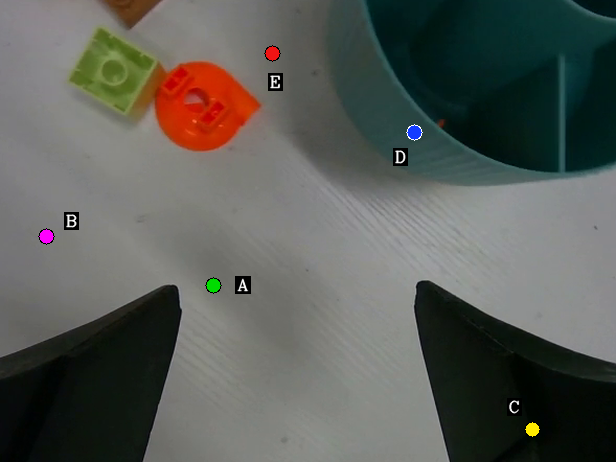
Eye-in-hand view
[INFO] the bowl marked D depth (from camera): 6.0 inches
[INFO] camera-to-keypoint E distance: 8.9 inches
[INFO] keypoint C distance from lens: 2.7 inches
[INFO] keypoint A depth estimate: 9.0 inches
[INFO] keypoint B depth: 8.6 inches
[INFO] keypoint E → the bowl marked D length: 4.4 inches
